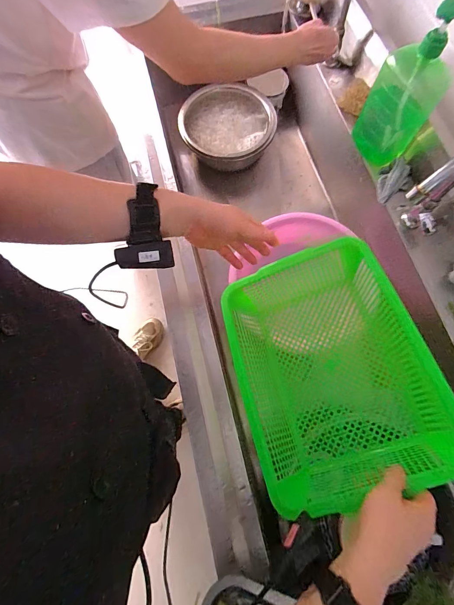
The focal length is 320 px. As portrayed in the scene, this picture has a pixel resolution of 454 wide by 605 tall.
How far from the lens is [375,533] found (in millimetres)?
372

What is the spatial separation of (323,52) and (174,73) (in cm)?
33.3

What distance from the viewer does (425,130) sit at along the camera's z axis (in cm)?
55.1

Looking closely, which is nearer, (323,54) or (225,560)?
(225,560)

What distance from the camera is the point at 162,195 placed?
0.38 m

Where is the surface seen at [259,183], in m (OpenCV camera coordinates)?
(0.104, -0.371, 0.924)

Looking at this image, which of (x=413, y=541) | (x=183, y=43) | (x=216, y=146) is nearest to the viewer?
(x=413, y=541)

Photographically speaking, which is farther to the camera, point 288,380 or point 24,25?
point 288,380

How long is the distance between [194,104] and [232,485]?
89.3 cm

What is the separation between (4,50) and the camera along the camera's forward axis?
43.9 centimetres

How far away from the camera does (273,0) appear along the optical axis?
0.74 meters

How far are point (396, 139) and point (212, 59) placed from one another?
14.67 inches

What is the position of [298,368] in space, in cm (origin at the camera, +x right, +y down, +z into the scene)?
(13.7, 11.8, 60.2)

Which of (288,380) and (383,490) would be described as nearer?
(383,490)

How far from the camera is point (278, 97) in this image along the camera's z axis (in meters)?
0.86

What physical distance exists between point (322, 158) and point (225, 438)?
849mm

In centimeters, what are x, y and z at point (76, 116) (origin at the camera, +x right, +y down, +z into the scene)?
(-28.7, -36.2, 58.5)

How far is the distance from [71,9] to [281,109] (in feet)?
2.21

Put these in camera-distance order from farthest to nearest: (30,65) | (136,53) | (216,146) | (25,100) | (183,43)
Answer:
1. (216,146)
2. (136,53)
3. (25,100)
4. (30,65)
5. (183,43)

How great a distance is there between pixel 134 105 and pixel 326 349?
69.3 cm

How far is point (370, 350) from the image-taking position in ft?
1.78

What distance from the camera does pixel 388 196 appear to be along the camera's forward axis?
23.88 inches

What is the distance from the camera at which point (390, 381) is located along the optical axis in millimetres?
518
